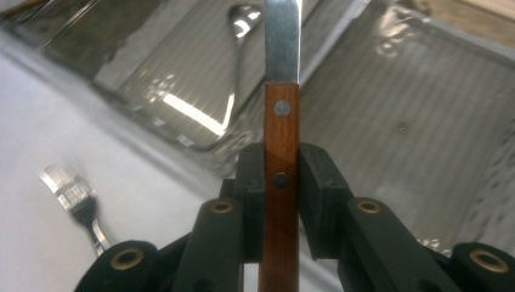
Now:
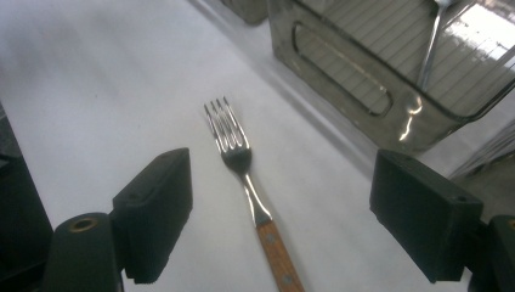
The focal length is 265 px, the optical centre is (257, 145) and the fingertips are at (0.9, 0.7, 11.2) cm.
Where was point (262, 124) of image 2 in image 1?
[105, 172]
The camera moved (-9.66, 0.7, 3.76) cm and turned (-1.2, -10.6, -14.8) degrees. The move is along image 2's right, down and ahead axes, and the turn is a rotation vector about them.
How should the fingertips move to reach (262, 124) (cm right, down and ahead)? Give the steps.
Same point in image 1: (105, 172)
Lens distortion: small
With the camera's turn undone = (105, 172) rotated by (1.2, 10.6, 14.8) degrees = (163, 134)
Shift in x = 163 - 262 = -99 px
Pixels from centre = 163 - 257 = -94 px
Depth = (focal length * move right - pixels from centre * move ahead) / shift = (265 * (-9.66) - (-94) * 3.76) / (-99) = (-2559.9 - (-353.44)) / (-99) = -2206.46 / (-99) = 22.3 cm
Right of the camera = (x - centre x) * depth / focal length = (262 - 257) * 22.3 / 265 = 0.4 cm
Down from the camera = (y - centre y) * depth / focal length = (124 - 145) * 22.3 / 265 = -1.8 cm
Offset = (right, down, depth) - fingertips = (0.4, -1.8, 22.3) - (0.9, 0.7, 11.2) = (-0.5, -2.5, 11.1) cm
Would the fingertips close on that exact spot? no
